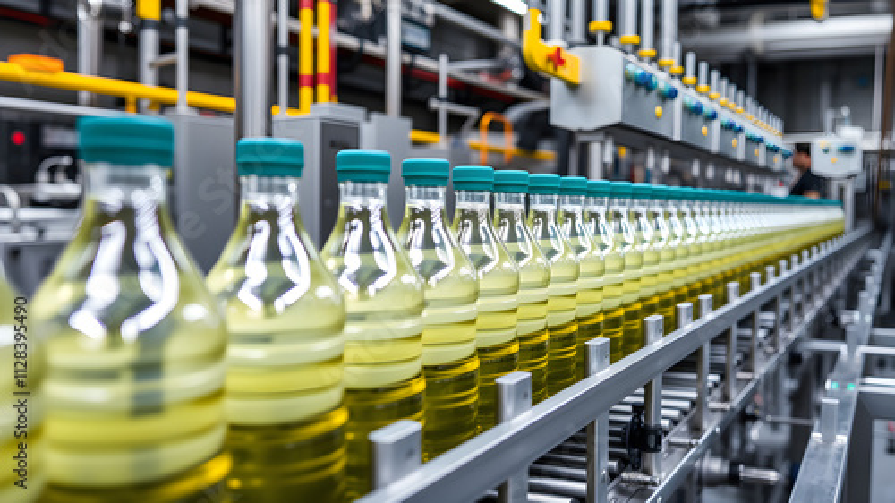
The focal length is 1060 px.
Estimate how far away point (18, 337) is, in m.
0.62
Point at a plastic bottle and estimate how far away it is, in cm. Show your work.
Position in the image: (131, 339)
Edges: (120, 117), (138, 500)
Span in pixels = √((138 − 120)² + (500 − 117)²) = 383 px
Real span ≈ 21.9 cm
Distance from the camera = focal length × real span / span in pixels = 1060 × 21.9 / 383 = 60.6 cm
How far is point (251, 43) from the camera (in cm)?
103.2
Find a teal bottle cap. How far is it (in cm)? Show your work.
Position in the image: (126, 140)
Edges: (77, 136), (172, 144)
Span in pixels = √((172 − 77)² + (144 − 136)²) = 95 px
Real span ≈ 5.4 cm
Distance from the camera = focal length × real span / span in pixels = 1060 × 5.4 / 95 = 60.3 cm
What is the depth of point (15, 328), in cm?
62.6
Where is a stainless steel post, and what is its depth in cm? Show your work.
Position in the image: (652, 396)
Edges: (652, 315), (652, 475)
Span in pixels = 475 − 315 = 160 px
Real span ≈ 16.9 cm
Distance from the camera = focal length × real span / span in pixels = 1060 × 16.9 / 160 = 112.0 cm
